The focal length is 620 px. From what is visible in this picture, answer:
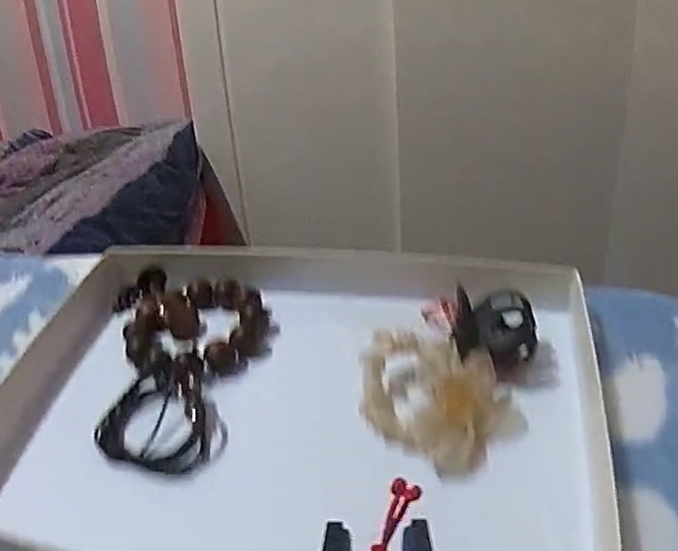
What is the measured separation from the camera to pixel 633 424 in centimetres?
30.3

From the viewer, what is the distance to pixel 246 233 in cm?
128.4

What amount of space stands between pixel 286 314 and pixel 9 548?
0.752ft

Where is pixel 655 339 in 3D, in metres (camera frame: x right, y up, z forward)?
(0.204, -0.036, 0.360)

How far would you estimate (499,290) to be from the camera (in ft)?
1.273

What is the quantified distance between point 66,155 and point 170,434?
1287mm

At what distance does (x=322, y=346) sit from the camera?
0.377 m

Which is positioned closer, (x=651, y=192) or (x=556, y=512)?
(x=556, y=512)

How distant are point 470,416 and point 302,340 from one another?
0.417 feet

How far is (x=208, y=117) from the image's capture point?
3.817 ft

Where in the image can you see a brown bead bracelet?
(196, 327)

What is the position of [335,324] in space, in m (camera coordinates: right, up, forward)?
(-0.002, -0.031, 0.393)

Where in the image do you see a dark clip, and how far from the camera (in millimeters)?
[502, 327], 330 millimeters

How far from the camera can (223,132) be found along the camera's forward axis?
1172 mm

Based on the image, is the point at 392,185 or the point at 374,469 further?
the point at 392,185

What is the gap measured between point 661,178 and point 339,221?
623 millimetres

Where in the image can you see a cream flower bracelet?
(437, 402)

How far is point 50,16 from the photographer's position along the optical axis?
1720 mm

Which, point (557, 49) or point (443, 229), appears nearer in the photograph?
point (557, 49)

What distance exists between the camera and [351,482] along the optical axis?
11.35 inches
